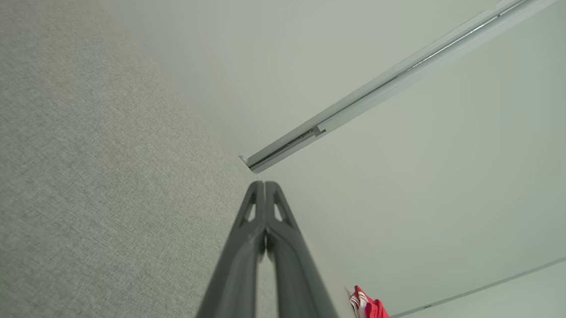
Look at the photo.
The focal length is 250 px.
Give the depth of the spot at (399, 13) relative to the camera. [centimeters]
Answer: 61.9
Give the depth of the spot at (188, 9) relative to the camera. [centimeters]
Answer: 61.2
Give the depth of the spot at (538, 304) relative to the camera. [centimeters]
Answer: 92.5
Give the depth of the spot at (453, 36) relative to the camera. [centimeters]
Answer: 64.1
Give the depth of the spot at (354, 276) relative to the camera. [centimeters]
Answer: 103.1
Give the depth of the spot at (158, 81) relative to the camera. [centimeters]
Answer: 35.0
